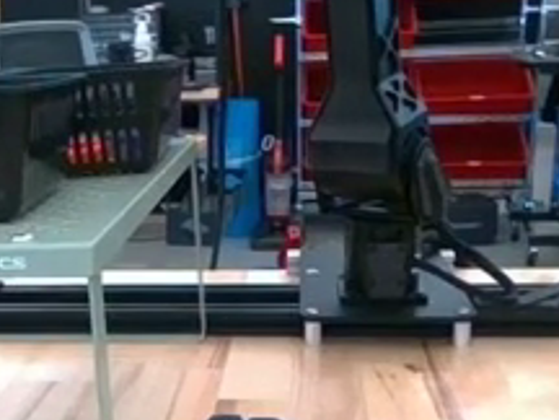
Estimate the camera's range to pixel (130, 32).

3526 millimeters, roughly.

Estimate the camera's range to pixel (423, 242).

696 millimeters, roughly.

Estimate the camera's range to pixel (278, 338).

631 millimeters, roughly.

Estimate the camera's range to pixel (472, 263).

687 millimeters, roughly.

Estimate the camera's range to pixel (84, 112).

431 millimeters, roughly.

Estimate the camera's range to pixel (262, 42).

3760 millimeters, roughly.

